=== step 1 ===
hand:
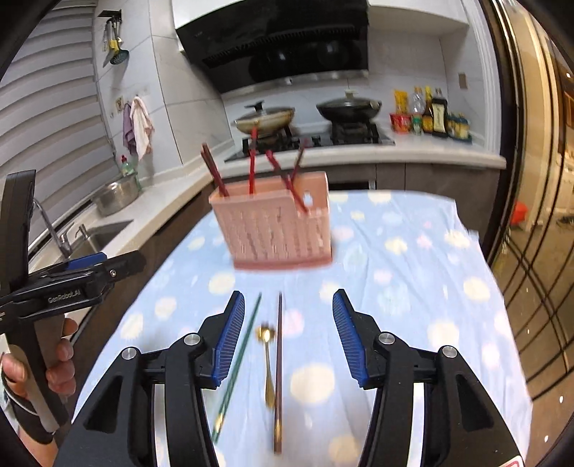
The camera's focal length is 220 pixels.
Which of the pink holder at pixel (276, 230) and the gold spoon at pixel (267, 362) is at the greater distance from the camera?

pink holder

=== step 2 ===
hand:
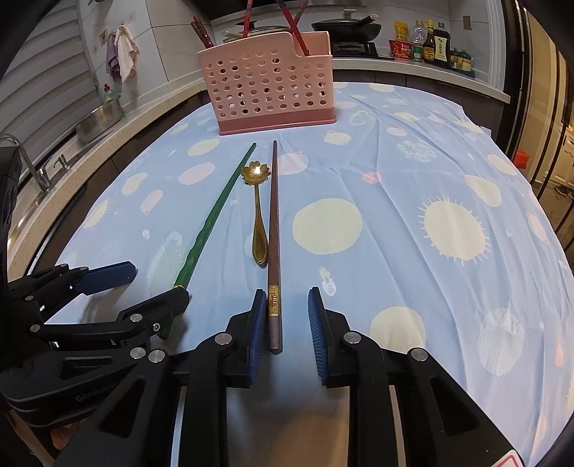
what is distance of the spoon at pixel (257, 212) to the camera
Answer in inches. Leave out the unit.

7.1

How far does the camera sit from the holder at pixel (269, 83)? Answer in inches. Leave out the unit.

9.6

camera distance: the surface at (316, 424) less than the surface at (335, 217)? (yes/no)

yes

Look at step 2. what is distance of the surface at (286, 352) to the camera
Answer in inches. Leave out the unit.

4.3

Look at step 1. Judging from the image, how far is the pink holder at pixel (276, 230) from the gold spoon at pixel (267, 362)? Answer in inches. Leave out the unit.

7.6

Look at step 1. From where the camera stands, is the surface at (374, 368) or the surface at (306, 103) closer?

surface at (374, 368)

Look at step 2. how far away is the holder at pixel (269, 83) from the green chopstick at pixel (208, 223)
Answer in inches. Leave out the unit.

8.3

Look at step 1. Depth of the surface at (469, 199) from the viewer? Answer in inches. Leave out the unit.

28.7

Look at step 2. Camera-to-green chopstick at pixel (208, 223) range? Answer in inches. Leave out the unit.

7.1

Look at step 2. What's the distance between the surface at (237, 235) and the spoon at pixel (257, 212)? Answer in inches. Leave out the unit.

1.0

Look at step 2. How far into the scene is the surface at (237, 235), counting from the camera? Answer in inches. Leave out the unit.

6.6

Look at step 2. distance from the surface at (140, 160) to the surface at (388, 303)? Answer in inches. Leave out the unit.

17.2

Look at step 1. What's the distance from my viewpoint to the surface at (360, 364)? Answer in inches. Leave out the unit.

2.7

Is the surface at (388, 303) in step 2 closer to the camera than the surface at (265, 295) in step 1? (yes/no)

yes

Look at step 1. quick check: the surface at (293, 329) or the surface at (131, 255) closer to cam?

surface at (131, 255)

